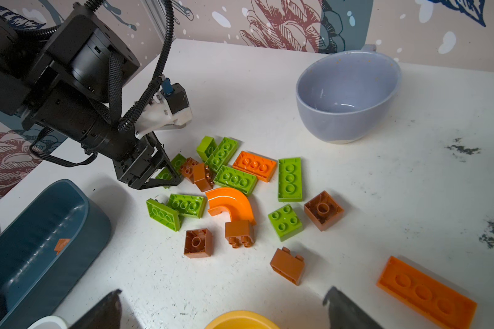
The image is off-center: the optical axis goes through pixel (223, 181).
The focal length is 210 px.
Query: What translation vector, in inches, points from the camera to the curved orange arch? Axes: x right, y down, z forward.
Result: (0.1, 1.0, 12.3)
